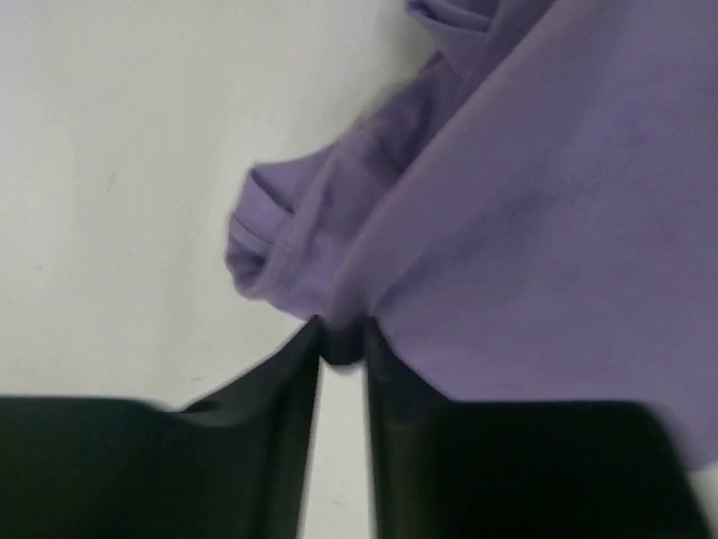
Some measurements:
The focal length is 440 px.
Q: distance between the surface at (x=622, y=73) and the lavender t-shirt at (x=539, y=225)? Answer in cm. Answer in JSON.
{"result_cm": 5.5}
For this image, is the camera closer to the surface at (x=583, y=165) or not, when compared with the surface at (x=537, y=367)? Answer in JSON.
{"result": true}
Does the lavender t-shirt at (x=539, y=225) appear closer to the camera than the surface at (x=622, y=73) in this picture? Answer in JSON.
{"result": false}
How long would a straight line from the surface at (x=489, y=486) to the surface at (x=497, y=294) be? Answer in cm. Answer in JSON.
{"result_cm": 15.6}
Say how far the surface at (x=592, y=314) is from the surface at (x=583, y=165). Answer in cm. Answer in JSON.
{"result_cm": 6.5}
